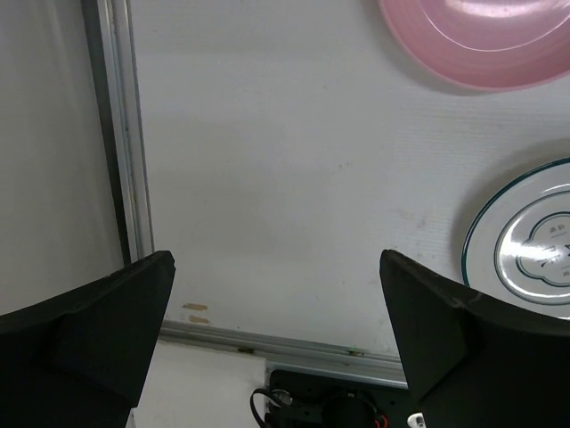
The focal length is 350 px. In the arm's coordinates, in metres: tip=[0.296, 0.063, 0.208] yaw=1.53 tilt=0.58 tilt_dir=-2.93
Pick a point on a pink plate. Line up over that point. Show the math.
Pink plate: pixel (481, 36)
Spot straight below the gripper: (315, 170)
Offset right in the image ≈ 0.128 m
Offset up in the image ≈ 0.110 m
Image right, in the arm's axes = (cos(yaw), sin(yaw)) = (cos(1.53), sin(1.53)) = (0.041, 0.999)
Image up, in the arm's axes = (-sin(yaw), cos(yaw)) = (-0.999, 0.041)
Move = offset right * image right + offset up * image up = 0.128 * (0.041, 0.999) + 0.110 * (-0.999, 0.041) = (-0.105, 0.132) m
Goal = tip + move = (0.296, 0.063) + (-0.105, 0.132) = (0.191, 0.195) m
Distance to move = sqrt((-0.105)^2 + 0.132^2) = 0.169 m
Lined up before moving (within 0.02 m)? 0.169 >= 0.02, so no
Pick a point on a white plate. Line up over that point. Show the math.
White plate: pixel (534, 259)
Spot straight below the gripper: (315, 170)
Offset right in the image ≈ 0.207 m
Offset up in the image ≈ -0.079 m
Image right, in the arm's axes = (cos(yaw), sin(yaw)) = (cos(1.53), sin(1.53)) = (0.041, 0.999)
Image up, in the arm's axes = (-sin(yaw), cos(yaw)) = (-0.999, 0.041)
Move = offset right * image right + offset up * image up = 0.207 * (0.041, 0.999) + (-0.079) * (-0.999, 0.041) = (0.087, 0.204) m
Goal = tip + move = (0.296, 0.063) + (0.087, 0.204) = (0.383, 0.267) m
Distance to move = sqrt(0.087^2 + 0.204^2) = 0.222 m
Lined up before moving (within 0.02 m)? 0.222 >= 0.02, so no
